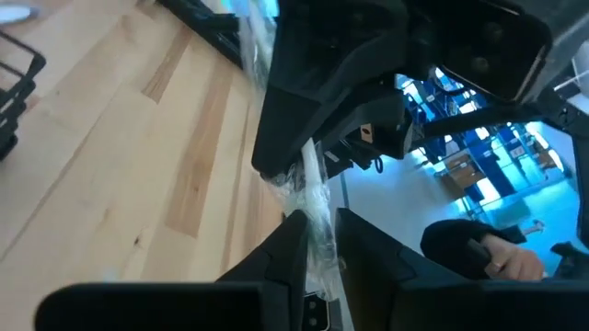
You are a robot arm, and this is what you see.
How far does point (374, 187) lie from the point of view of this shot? 311.8 centimetres
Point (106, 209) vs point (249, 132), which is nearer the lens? point (106, 209)
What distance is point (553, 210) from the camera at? 373.5 centimetres
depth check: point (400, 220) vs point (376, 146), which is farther point (400, 220)
